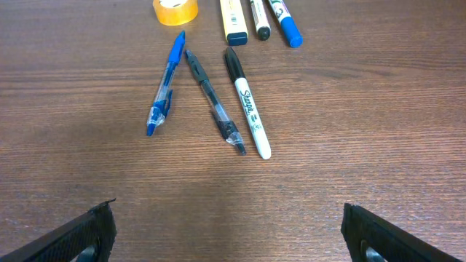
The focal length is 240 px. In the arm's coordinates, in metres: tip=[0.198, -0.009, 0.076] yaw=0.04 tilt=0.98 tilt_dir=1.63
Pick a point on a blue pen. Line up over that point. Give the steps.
Blue pen: pixel (166, 80)
Going straight down, the gripper lands at: (235, 242)
Error right in the image ≈ -0.071 m
Error up in the image ≈ 0.151 m
Image right, in the arm's axes = (cos(yaw), sin(yaw)) = (cos(0.04), sin(0.04)) = (0.999, 0.040)
Image up, in the arm's axes = (-sin(yaw), cos(yaw)) = (-0.040, 0.999)
Move = error right × image right + error up × image up = -0.071 × (0.999, 0.040) + 0.151 × (-0.040, 0.999) = (-0.077, 0.148) m
Target = tip + move = (0.198, -0.009) + (-0.077, 0.148) = (0.121, 0.139) m
Length of the move = √((-0.077)² + 0.148²) = 0.167 m
Lined up already (within 0.02 m)? 0.167 ≥ 0.02, so no
